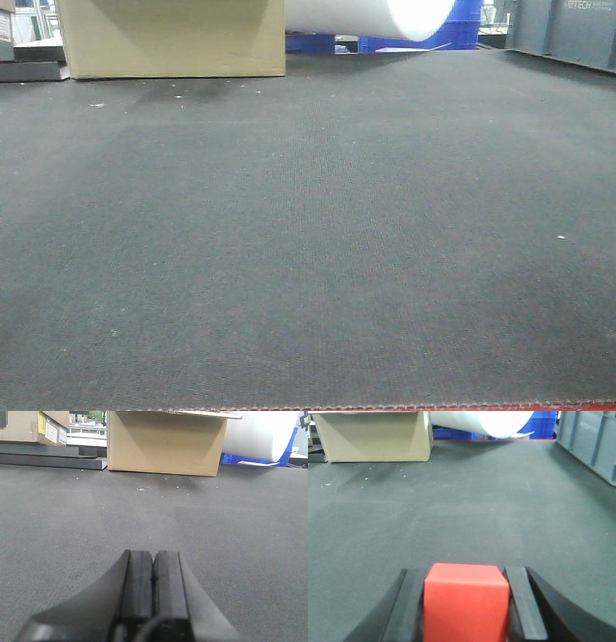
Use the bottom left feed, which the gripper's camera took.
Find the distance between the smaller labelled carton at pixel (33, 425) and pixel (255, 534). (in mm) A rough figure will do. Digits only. 809
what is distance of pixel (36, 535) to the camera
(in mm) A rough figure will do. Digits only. 416
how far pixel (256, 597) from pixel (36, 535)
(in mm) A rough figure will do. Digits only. 357
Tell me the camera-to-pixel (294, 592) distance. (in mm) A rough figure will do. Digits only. 323
